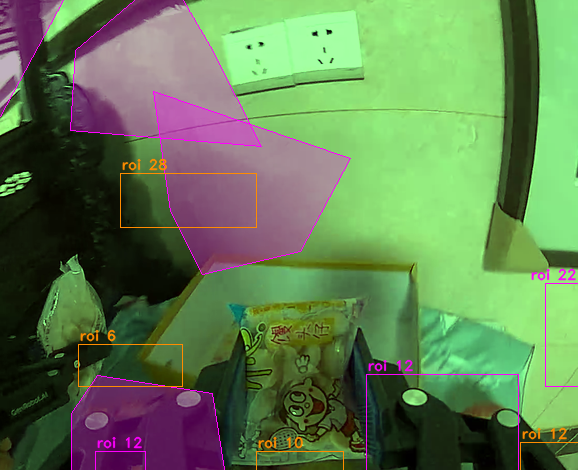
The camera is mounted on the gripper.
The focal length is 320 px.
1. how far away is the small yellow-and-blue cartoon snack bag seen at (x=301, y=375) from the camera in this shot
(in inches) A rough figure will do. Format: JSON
{"result_in": 4}
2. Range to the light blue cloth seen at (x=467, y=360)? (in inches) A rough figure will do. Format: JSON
{"result_in": 15}
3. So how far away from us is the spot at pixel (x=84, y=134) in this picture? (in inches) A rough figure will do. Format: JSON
{"result_in": 16}
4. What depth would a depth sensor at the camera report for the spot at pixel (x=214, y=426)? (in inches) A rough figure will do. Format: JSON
{"result_in": 3}
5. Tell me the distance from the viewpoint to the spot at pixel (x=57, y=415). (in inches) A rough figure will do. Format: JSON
{"result_in": 14}
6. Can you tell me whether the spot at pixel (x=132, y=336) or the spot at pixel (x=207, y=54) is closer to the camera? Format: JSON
{"result": "spot at pixel (x=207, y=54)"}
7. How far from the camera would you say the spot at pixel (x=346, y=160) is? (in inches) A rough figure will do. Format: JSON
{"result_in": 16}
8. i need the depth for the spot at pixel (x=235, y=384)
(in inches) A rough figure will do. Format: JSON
{"result_in": 3}
